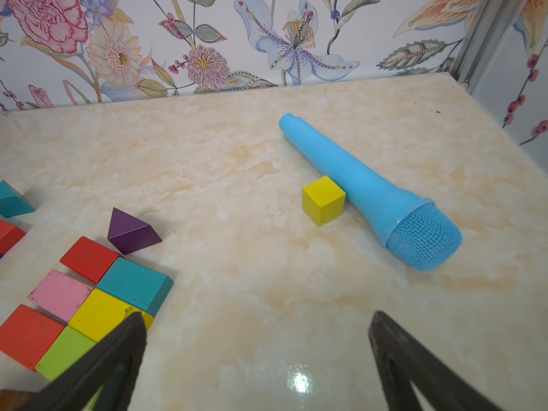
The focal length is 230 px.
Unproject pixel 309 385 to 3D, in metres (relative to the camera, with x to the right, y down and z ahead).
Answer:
(0.023, 0.113, 0.161)

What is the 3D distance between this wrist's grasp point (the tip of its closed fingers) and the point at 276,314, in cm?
9.9

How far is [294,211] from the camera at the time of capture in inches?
9.91

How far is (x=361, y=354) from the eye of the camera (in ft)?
0.56

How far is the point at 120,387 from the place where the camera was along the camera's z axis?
0.254 feet

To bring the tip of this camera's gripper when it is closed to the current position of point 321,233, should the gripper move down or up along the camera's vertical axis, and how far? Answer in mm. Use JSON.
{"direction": "up", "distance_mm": 22}

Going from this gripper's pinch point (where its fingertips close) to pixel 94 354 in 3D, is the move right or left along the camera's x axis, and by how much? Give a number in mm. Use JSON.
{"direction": "left", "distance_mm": 48}

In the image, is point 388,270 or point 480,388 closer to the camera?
point 480,388

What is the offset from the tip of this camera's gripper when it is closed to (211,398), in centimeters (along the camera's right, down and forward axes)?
(-3.6, 7.6, 6.2)

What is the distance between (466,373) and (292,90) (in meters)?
0.41

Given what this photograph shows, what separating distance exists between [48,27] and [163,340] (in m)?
0.60

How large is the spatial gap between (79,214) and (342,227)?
317mm

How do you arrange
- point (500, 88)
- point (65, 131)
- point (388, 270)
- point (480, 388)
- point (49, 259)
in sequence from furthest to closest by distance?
point (65, 131) > point (500, 88) > point (49, 259) > point (388, 270) > point (480, 388)

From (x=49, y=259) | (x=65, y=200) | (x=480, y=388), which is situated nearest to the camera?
(x=480, y=388)

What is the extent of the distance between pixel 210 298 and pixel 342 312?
4.32 inches

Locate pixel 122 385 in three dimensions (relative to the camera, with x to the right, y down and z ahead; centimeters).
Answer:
(-5.3, 5.9, 7.8)

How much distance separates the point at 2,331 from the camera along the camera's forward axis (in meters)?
0.18

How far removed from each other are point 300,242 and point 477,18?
0.46 metres

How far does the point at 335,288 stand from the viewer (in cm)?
19.9

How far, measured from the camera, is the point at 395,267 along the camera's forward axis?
20.7cm

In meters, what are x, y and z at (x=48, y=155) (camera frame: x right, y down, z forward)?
(-0.393, -0.081, 0.367)

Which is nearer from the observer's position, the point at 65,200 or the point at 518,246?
the point at 518,246

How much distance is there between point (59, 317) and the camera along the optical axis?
0.607ft

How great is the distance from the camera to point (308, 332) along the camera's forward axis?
18.0cm

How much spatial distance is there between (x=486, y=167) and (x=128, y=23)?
593 millimetres

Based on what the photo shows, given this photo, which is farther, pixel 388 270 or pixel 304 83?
pixel 304 83

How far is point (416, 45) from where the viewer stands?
415 millimetres
